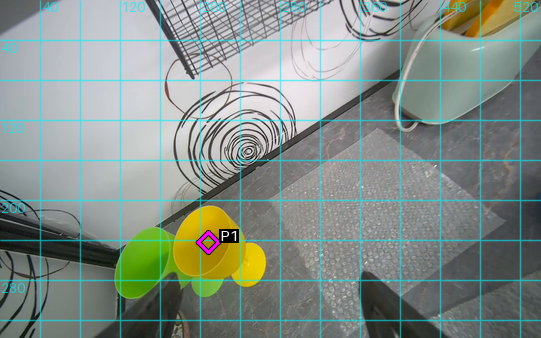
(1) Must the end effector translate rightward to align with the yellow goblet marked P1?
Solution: Nope
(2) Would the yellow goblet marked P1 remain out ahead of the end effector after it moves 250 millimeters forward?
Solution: Nope
